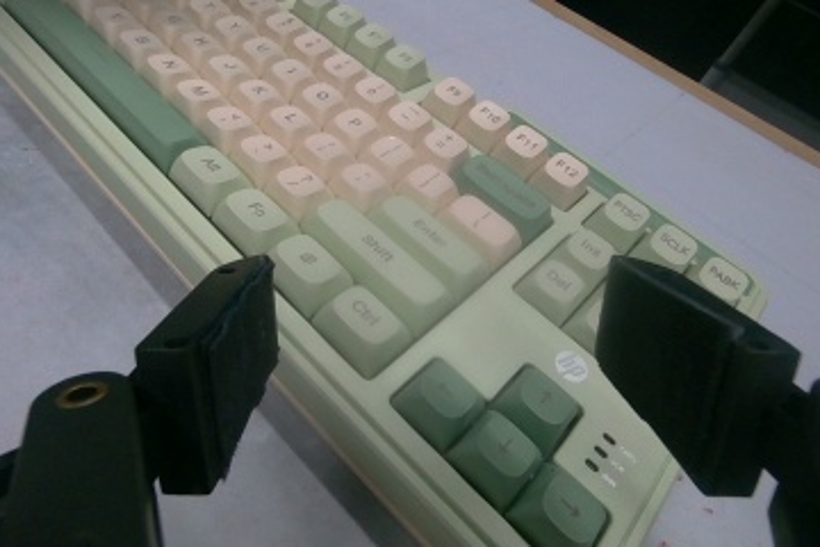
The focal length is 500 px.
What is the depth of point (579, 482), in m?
0.120
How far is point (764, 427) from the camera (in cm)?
6.8
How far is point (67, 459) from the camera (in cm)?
5.3
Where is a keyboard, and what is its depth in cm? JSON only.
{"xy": [265, 126], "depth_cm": 17.8}
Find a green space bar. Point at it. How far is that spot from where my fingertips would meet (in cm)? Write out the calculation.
Where the fingertips would meet: at (436, 302), depth ≈ 11.2 cm
Green space bar: at (144, 117), depth ≈ 16.3 cm
Ahead = object depth - fingertip depth = 16.3 - 11.2 = 5.1 cm
Right of the fingertips ≈ -9.2 cm
Down from the fingertips ≈ -5.8 cm
Total distance = sqrt(ahead^2 + right^2 + down^2) = sqrt(5.1^2 + (-9.2)^2 + (-5.8)^2) = 12.0 cm
